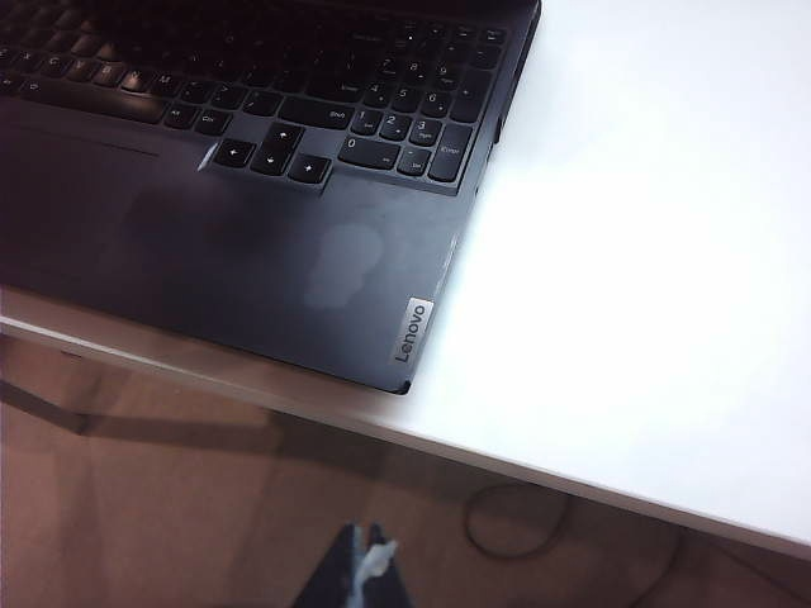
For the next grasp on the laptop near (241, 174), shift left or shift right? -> Looks like left.
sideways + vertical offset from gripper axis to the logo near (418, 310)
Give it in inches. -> The gripper should go 0.3in to the right and 1.8in down.
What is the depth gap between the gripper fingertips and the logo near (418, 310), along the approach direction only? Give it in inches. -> Estimated 5.5in.
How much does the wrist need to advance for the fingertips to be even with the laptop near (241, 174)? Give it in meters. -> 0.212m.
